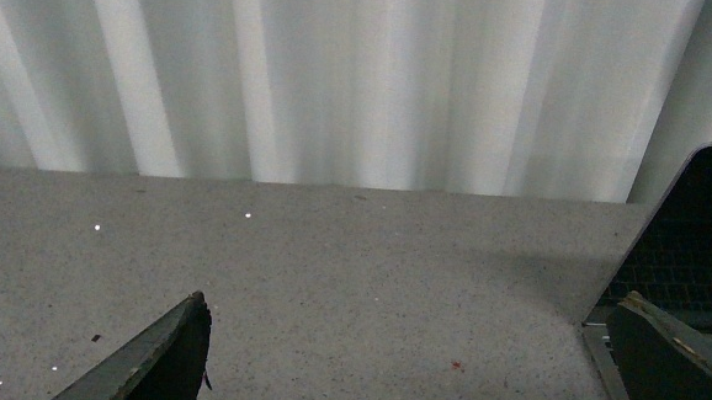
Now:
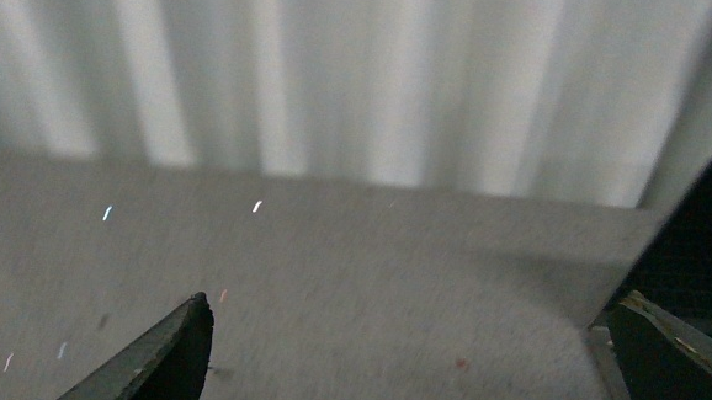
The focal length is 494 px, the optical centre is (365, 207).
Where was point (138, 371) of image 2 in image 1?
on the gripper
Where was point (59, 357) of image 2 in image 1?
out of view
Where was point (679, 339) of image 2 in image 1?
on the gripper
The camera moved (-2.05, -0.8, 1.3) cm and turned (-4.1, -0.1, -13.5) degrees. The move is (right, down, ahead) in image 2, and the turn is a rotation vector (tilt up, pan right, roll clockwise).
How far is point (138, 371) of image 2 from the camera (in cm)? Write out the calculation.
In image 1: it moves with the camera, so can't triangulate
Depth ≈ 7.4 cm
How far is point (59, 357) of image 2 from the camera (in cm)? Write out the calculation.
In image 1: out of view, so can't triangulate
Depth ≈ 33.7 cm
